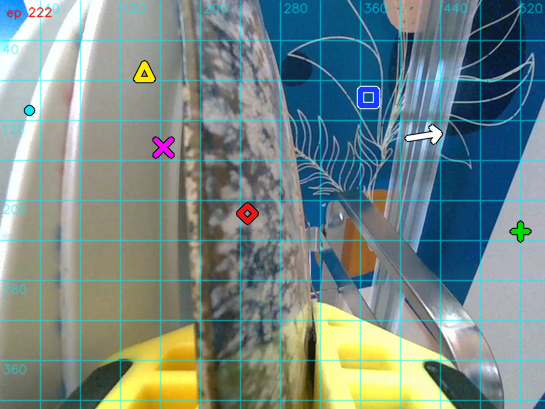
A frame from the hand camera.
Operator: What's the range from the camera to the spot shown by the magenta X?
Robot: 82 mm
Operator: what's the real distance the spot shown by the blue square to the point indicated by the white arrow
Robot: 95 mm
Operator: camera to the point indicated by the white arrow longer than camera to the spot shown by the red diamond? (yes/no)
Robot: yes
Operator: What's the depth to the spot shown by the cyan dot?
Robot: 71 mm
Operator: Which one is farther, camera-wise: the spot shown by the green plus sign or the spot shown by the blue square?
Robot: the spot shown by the blue square
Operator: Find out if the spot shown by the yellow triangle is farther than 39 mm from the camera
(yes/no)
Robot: yes
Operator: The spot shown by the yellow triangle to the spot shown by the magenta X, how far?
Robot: 18 mm
